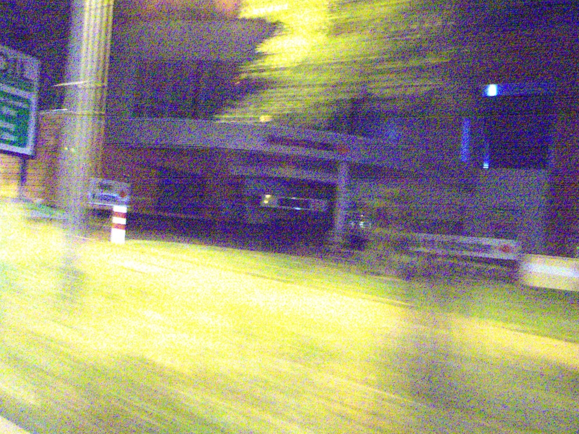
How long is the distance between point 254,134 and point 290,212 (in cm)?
1674

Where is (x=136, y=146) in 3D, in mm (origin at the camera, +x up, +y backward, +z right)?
(4027, -26704, -9114)

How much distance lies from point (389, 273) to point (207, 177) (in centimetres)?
2622

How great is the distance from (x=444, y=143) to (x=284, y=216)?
45.6 m

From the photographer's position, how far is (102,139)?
86.1ft

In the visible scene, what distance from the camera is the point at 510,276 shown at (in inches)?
760

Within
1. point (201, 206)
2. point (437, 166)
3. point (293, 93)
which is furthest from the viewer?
point (201, 206)

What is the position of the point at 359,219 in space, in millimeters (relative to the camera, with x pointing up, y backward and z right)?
(-277, -40944, 6372)

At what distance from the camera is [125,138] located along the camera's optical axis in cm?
2591

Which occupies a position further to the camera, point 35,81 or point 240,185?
point 240,185

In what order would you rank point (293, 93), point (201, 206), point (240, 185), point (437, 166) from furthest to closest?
point (240, 185) → point (201, 206) → point (293, 93) → point (437, 166)

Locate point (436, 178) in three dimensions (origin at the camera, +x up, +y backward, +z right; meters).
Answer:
(0.23, -2.84, 0.93)

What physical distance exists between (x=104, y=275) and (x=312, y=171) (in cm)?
3140

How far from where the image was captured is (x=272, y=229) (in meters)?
45.5

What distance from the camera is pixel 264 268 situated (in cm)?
1028

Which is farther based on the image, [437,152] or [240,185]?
[240,185]

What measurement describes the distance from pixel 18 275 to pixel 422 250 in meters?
5.34

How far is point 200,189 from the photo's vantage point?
34714mm

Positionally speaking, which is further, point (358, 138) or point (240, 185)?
point (240, 185)

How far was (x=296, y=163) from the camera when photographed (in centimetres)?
3278

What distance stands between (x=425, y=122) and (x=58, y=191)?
2482 cm

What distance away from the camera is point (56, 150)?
933 inches

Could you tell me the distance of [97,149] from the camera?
1024 inches
